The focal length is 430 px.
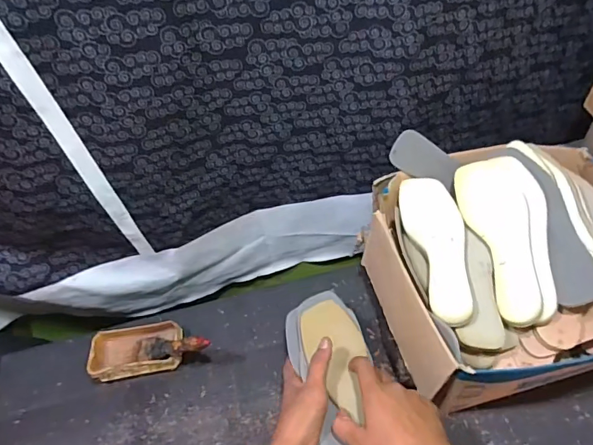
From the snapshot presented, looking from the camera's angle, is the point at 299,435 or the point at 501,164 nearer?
the point at 299,435

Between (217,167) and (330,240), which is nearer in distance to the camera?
(217,167)

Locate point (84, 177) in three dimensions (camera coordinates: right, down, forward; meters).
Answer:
(-0.329, -0.071, 0.688)

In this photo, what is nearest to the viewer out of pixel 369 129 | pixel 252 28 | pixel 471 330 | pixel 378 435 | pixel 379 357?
pixel 378 435

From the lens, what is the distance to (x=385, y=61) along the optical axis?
66.8 centimetres

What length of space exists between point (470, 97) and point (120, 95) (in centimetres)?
57.3

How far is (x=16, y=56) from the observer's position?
1.786ft

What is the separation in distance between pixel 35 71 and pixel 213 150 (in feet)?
0.890

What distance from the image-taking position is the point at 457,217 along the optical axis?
619 millimetres

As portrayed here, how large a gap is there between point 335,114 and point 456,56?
0.705ft

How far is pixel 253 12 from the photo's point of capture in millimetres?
588

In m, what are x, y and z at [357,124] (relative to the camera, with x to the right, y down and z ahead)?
(0.108, -0.171, 0.757)

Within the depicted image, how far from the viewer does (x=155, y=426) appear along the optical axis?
2.129ft

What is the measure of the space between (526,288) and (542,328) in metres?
0.051

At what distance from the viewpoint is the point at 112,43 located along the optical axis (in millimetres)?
556

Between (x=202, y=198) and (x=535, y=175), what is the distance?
1.817 ft

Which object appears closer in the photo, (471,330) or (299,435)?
(299,435)

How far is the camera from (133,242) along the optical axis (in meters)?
0.834

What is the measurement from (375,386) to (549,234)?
1.016 ft

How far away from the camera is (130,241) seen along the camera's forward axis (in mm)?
831

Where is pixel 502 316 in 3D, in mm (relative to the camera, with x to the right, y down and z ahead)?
(255, 116, 527)

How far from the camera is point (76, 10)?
1.711 ft

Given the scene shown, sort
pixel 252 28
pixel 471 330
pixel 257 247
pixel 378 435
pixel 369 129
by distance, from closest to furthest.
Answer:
1. pixel 378 435
2. pixel 471 330
3. pixel 252 28
4. pixel 369 129
5. pixel 257 247
